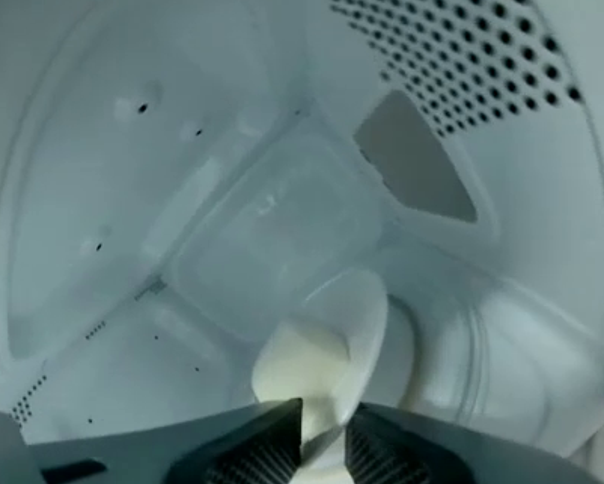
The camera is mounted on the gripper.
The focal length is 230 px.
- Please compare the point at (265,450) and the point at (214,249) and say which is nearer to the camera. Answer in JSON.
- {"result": "point at (265,450)"}
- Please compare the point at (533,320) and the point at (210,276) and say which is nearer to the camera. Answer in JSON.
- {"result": "point at (533,320)"}
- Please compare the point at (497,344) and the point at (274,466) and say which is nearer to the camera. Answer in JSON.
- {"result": "point at (274,466)"}
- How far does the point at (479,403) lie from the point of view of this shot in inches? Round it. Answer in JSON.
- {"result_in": 3}
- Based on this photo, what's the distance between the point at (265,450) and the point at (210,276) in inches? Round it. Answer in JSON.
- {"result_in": 10}
